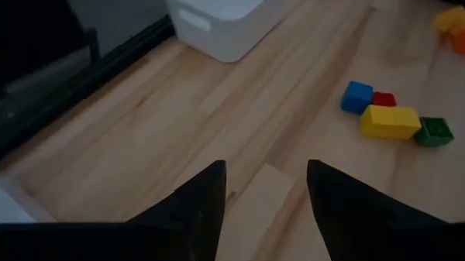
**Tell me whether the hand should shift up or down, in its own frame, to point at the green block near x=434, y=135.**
down

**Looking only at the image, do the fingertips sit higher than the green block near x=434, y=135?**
no

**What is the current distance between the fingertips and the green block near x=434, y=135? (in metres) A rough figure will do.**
approx. 0.30 meters

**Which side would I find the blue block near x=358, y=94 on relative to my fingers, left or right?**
right

